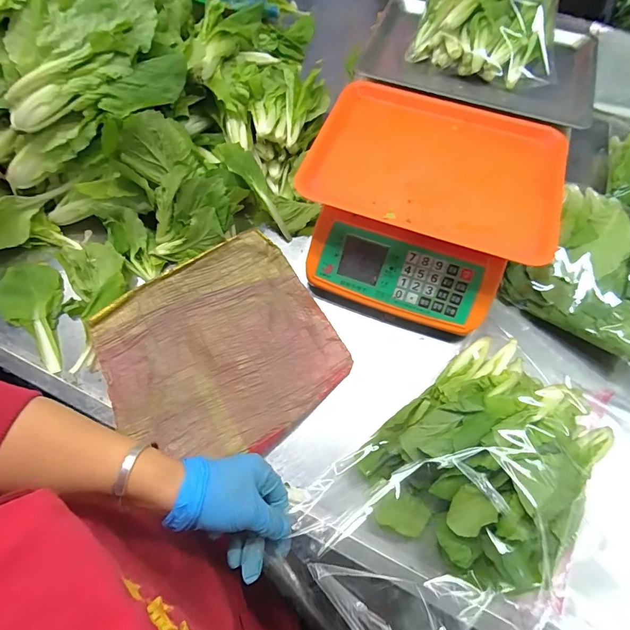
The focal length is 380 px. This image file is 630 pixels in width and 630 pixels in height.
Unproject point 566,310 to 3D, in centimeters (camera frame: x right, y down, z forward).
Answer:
(31.5, -0.6, 47.5)

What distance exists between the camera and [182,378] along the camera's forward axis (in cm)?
46.2

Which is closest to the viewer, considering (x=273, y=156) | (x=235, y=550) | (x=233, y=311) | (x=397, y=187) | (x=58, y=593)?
(x=58, y=593)

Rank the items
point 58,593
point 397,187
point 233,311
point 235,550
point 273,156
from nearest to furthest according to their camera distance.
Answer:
point 58,593 → point 235,550 → point 397,187 → point 233,311 → point 273,156

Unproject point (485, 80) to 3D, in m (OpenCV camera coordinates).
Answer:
(0.255, -0.350, 0.566)

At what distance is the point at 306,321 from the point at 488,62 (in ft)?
1.494

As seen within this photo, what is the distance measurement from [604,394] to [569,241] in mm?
197

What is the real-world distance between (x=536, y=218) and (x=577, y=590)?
14.97 inches

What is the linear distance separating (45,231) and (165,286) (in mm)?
209

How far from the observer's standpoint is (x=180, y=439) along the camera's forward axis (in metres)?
0.415

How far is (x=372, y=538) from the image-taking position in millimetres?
390

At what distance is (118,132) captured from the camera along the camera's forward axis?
0.473m

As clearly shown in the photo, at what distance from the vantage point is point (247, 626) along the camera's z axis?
424 mm

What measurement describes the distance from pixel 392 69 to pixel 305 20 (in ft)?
1.115

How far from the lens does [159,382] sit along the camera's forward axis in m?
0.456

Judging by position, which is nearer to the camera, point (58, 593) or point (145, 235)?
point (58, 593)

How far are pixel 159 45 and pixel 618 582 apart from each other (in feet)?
2.684

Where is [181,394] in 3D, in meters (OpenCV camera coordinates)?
(-0.157, 0.094, 0.448)

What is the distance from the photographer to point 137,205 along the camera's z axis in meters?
0.528

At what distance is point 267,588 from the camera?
1.980ft

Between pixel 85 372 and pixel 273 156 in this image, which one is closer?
pixel 85 372

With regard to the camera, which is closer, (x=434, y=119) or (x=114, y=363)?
(x=114, y=363)

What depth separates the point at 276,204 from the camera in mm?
557
